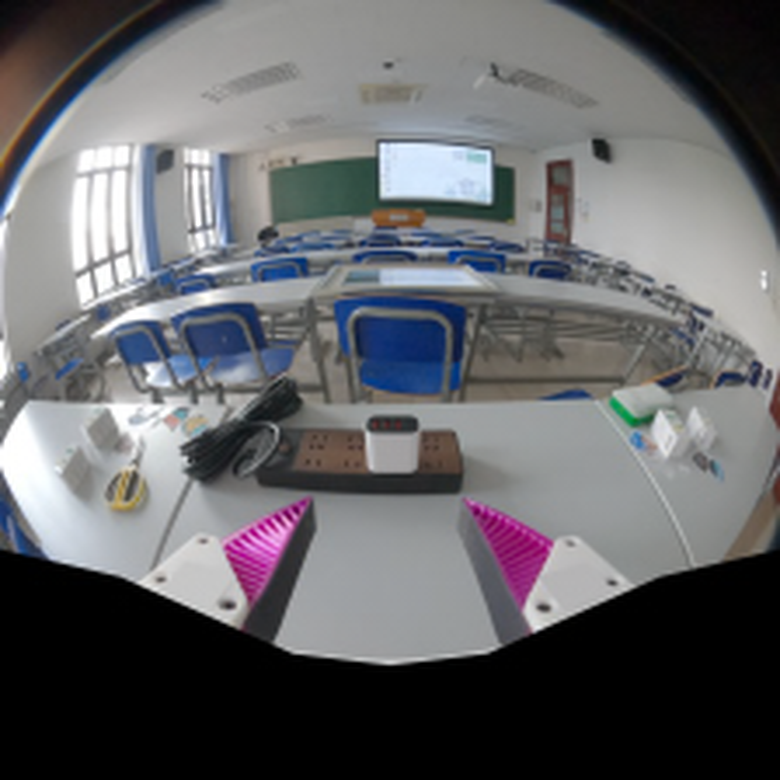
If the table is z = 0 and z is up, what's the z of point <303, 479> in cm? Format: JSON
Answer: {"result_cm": 1.5}
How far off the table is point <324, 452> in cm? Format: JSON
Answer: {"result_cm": 3.0}
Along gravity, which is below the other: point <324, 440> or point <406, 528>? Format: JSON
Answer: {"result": "point <406, 528>"}
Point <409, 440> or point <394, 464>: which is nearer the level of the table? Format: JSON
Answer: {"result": "point <394, 464>"}
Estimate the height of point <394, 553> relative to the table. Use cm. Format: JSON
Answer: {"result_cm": 0.0}
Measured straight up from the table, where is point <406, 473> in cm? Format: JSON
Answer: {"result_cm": 3.0}
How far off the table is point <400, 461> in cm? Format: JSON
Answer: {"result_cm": 4.6}
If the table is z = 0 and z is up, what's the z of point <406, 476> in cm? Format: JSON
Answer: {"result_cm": 2.6}
